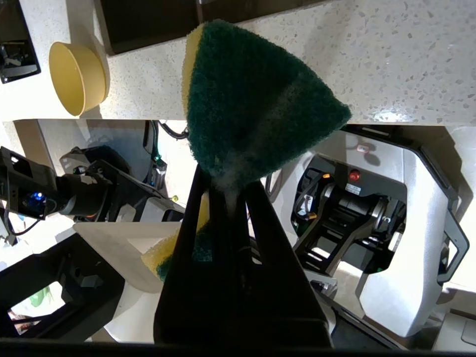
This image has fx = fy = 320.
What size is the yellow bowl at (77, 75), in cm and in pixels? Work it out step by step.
Physical span: about 10.4 cm
Edge pixels: (70, 44), (86, 110)
Apparent span = sqrt((86 - 70)^2 + (110 - 44)^2) = 68 px
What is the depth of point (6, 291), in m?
0.294
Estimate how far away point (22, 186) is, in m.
0.518
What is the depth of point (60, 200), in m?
0.592
